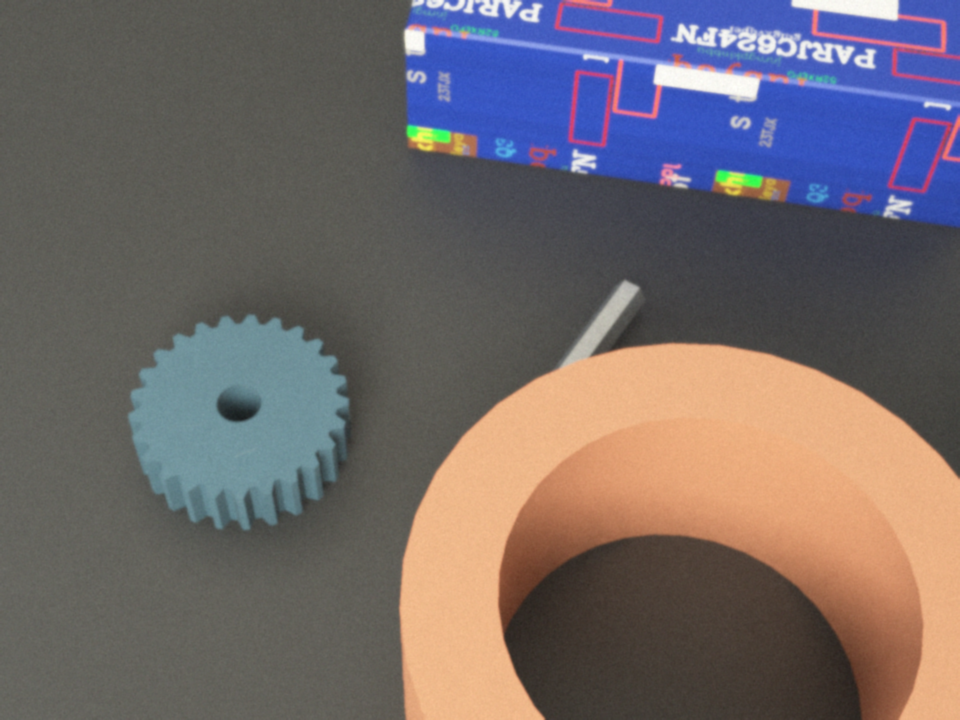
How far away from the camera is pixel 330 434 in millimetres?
334

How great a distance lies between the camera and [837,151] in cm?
37.1

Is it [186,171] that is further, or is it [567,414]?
[186,171]

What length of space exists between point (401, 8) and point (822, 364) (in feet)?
0.513

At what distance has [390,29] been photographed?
1.384ft

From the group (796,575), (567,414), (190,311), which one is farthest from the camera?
(190,311)

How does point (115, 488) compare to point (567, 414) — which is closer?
point (567, 414)

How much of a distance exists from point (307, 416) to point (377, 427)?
21 mm

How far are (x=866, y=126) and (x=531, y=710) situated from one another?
17.3cm

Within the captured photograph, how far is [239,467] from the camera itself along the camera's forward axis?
32.7 centimetres

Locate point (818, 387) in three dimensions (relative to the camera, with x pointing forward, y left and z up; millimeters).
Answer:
(301, -66, -5)

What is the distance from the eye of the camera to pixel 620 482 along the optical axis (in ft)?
1.026

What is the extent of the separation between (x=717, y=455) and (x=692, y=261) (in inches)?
3.31

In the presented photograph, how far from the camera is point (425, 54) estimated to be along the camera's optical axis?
36.8 cm

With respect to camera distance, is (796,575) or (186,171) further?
(186,171)

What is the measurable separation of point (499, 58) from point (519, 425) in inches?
4.33

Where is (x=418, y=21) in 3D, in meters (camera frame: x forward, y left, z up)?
(0.363, 0.015, 0.080)

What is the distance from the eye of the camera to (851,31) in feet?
1.195

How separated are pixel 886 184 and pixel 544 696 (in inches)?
6.11

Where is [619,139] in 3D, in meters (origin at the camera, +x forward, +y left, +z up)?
(0.381, -0.035, 0.055)

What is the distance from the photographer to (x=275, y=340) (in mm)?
346

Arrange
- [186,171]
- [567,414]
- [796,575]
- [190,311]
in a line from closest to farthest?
[567,414] → [796,575] → [190,311] → [186,171]

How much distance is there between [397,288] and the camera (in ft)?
1.221
